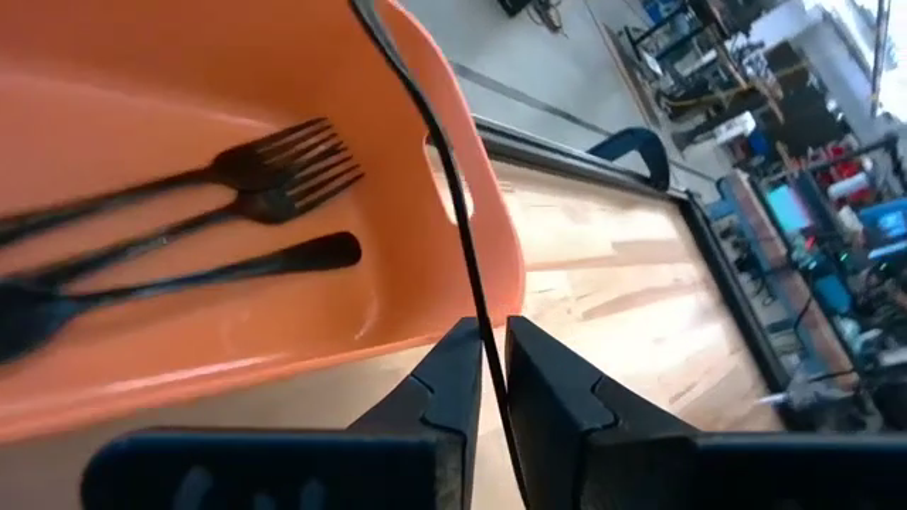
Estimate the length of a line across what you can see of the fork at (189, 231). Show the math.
Actual size ~ 12.9 cm
Endpoints: (47, 288), (358, 165)
Size in pixels = sqrt((358 - 47)**2 + (288 - 165)**2) = 334 px
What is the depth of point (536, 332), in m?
0.093
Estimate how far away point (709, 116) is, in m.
4.564
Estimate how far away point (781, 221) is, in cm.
174.0
